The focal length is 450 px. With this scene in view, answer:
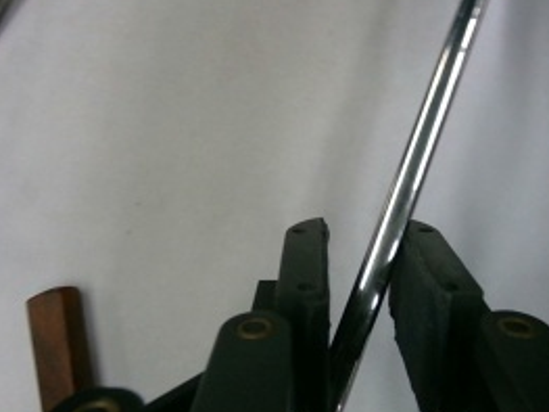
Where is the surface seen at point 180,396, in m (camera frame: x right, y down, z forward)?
(-0.014, 0.028, 0.067)

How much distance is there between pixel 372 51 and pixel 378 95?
0.054ft

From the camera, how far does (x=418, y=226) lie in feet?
0.316

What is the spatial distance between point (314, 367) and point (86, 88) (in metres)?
0.150

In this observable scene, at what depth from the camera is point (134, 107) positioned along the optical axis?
17.4 centimetres

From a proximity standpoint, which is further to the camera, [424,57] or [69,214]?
[69,214]

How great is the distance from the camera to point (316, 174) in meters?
0.149

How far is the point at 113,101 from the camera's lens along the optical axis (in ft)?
0.581

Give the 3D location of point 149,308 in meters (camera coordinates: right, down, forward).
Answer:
(-0.041, 0.034, 0.155)

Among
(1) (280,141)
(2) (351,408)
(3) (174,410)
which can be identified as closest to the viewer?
(3) (174,410)

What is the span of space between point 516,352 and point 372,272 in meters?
0.038

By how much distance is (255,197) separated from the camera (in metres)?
0.153

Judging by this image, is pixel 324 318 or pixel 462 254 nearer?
pixel 324 318

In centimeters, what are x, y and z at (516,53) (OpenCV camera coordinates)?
(7.8, -4.9, 14.0)

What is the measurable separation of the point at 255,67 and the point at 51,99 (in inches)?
3.22

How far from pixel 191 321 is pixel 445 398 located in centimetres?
9.5

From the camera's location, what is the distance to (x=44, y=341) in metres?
0.152

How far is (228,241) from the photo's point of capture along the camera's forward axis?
152 millimetres

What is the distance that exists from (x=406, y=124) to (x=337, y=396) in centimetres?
9.1

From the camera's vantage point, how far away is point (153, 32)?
179 mm

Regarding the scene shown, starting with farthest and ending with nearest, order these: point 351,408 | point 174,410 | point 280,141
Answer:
point 280,141, point 351,408, point 174,410

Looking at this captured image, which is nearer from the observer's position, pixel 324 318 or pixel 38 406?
pixel 324 318

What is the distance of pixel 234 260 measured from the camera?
5.92 inches
